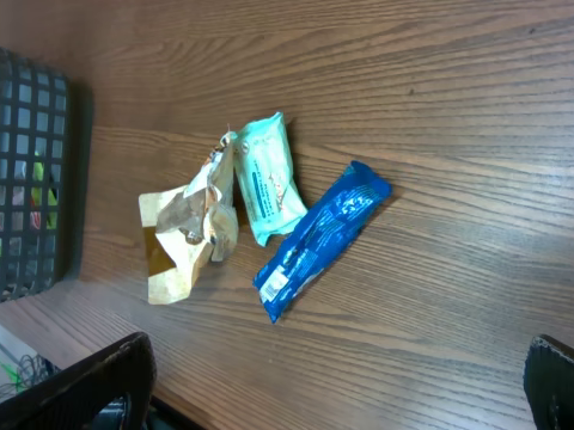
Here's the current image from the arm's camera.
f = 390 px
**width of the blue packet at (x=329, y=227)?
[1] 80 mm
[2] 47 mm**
2

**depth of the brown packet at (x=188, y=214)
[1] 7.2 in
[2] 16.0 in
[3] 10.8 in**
2

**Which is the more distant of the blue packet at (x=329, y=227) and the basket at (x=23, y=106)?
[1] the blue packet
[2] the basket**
2

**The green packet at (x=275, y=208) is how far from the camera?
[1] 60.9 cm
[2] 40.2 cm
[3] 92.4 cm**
2

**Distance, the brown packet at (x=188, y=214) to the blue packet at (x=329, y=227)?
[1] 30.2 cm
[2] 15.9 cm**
2

